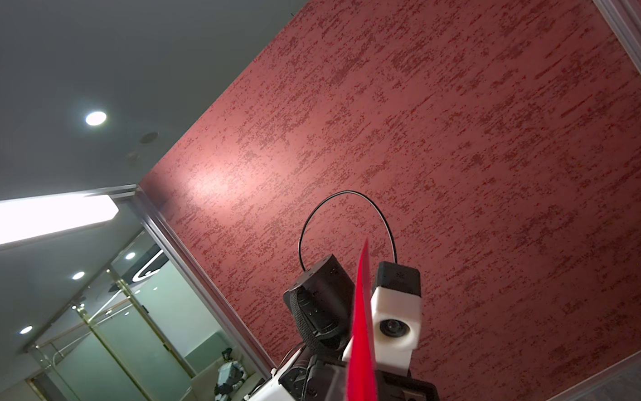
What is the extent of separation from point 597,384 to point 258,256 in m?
0.773

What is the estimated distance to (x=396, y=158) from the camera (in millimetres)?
648

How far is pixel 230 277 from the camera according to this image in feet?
2.617

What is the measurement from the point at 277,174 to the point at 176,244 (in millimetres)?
316

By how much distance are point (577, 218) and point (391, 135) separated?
414mm

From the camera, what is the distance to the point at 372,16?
624 millimetres

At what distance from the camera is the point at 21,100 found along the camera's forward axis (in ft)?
5.955

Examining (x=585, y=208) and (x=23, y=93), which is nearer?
(x=585, y=208)

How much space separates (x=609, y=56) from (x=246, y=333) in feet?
3.161

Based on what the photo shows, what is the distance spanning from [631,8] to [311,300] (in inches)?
27.68

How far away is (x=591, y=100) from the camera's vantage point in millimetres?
536

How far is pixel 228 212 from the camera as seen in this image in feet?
2.535

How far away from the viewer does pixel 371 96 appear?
2.117 ft

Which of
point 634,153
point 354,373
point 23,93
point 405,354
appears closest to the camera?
point 354,373

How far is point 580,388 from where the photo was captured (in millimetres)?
572

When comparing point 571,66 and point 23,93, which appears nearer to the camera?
point 571,66

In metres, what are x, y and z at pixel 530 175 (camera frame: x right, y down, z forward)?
(0.430, -0.048, 0.581)

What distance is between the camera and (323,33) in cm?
65.4

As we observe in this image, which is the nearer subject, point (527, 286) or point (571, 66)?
point (571, 66)

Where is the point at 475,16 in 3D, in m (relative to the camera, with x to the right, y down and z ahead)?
(0.302, -0.330, 0.572)

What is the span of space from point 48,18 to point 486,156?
6.409 ft

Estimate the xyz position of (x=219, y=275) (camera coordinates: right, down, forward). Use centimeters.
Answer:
(-25.1, 17.9, 80.5)

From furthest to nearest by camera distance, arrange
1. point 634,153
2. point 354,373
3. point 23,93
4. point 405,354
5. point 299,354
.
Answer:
1. point 23,93
2. point 634,153
3. point 299,354
4. point 405,354
5. point 354,373
